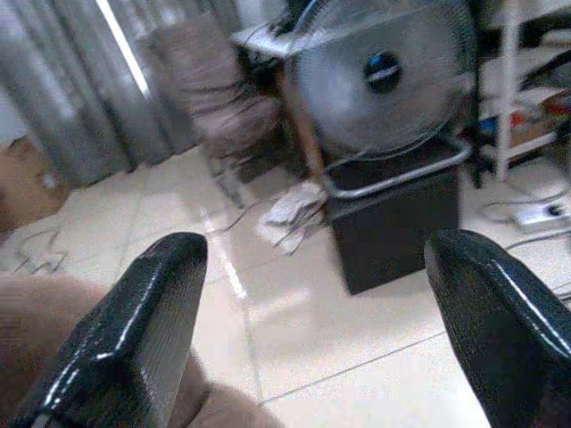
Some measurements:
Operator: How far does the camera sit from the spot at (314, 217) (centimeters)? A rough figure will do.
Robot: About 141cm
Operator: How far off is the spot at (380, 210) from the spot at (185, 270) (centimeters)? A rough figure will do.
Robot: About 91cm
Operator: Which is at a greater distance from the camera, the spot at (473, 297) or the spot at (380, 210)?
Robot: The spot at (380, 210)
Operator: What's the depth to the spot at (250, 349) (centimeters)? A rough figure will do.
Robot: About 105cm
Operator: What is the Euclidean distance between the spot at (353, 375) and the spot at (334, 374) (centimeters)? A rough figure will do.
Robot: About 5cm
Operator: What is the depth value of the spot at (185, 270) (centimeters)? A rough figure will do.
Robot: About 8cm
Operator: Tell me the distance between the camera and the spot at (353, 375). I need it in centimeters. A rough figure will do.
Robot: About 91cm
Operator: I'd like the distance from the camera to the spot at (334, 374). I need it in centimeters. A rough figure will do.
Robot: About 93cm
